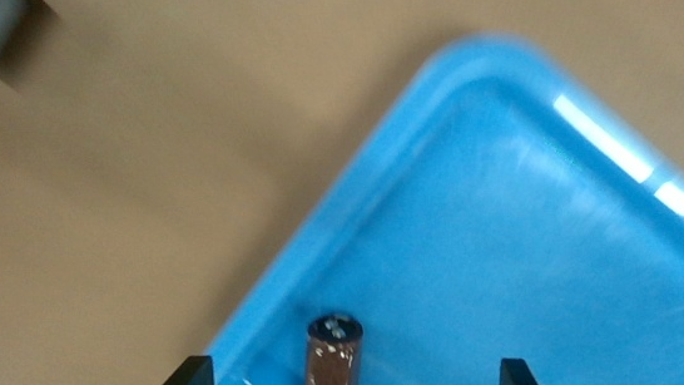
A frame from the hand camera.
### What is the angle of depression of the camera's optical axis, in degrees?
74°

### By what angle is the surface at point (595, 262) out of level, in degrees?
1°

